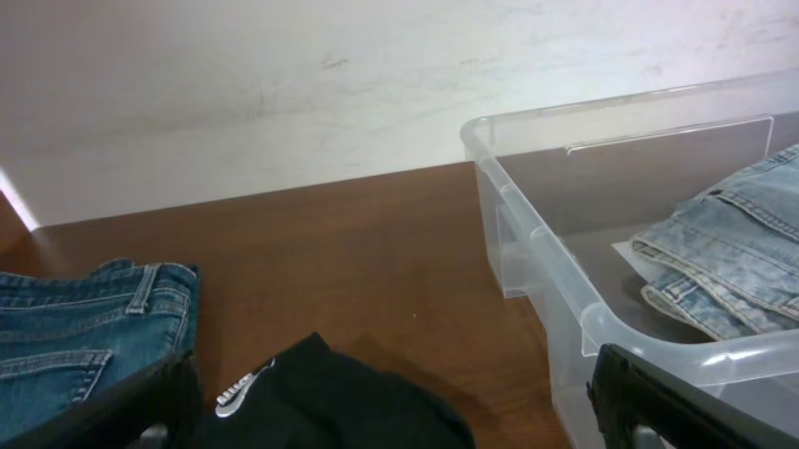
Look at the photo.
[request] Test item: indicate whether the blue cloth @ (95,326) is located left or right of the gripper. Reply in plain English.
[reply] Relative to the end effector, the blue cloth @ (95,326) falls on the left.
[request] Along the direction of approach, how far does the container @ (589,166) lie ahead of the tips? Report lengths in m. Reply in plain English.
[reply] The forward offset of the container @ (589,166) from the gripper's fingertips along the tool axis is 0.282 m.
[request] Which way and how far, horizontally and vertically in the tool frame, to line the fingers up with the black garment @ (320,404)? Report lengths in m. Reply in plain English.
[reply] To center the black garment @ (320,404) on the tool axis, the gripper moves 0.047 m to the left and 0.126 m down.
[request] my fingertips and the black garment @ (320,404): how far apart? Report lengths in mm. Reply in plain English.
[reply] The gap between the jaw tips and the black garment @ (320,404) is about 165 mm.
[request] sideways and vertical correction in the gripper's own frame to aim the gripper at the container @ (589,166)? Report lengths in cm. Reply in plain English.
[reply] Aligning the claw with the container @ (589,166) in the gripper's frame takes 17.1 cm to the right and 4.0 cm down.
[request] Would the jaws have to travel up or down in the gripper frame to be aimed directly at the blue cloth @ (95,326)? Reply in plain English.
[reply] In the tool frame, pointing straight at the blue cloth @ (95,326) requires the gripper to move down.
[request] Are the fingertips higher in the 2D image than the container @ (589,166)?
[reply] No.
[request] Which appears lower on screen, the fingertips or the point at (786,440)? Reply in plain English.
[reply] In the 2D image, the point at (786,440) appears lower than the fingertips.
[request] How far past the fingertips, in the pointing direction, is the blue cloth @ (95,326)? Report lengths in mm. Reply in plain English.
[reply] To be level with the blue cloth @ (95,326), the gripper must still advance 189 mm.
